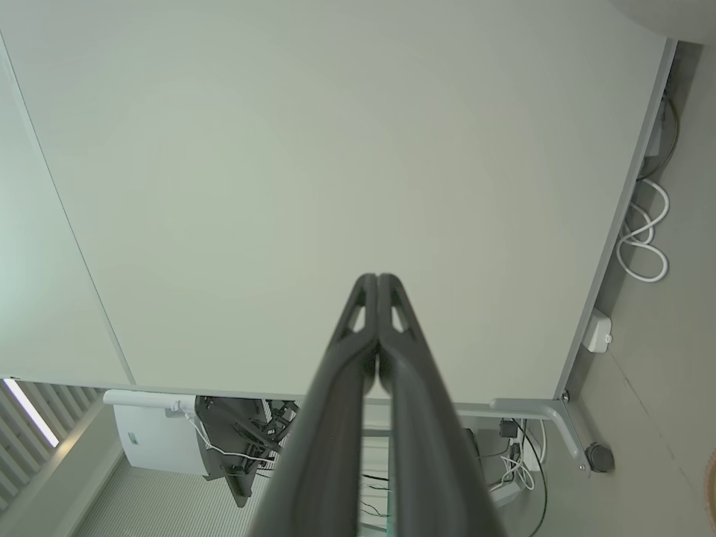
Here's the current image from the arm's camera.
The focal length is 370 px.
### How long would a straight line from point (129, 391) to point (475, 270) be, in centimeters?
107.1 cm

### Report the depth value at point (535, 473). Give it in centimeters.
123.4 cm

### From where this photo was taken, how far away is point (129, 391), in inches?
44.3 in

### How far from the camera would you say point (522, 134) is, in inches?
25.1 in

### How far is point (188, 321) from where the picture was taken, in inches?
36.3 in

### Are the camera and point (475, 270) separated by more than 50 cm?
yes

